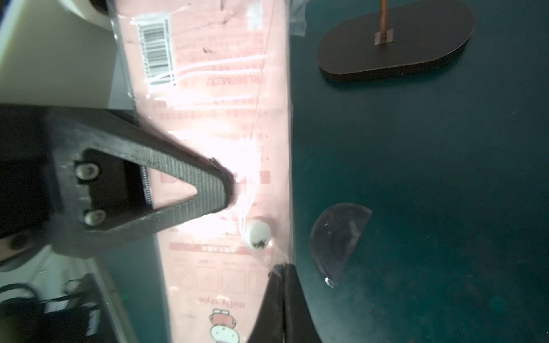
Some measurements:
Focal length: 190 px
How far into the scene is the half-round protractor near (338,240), counting from the camera, in mm? Leave out the unit. -> 249
How far does the half-round protractor near (338,240) extend at its longest, in mm? Leave out the unit. -> 93
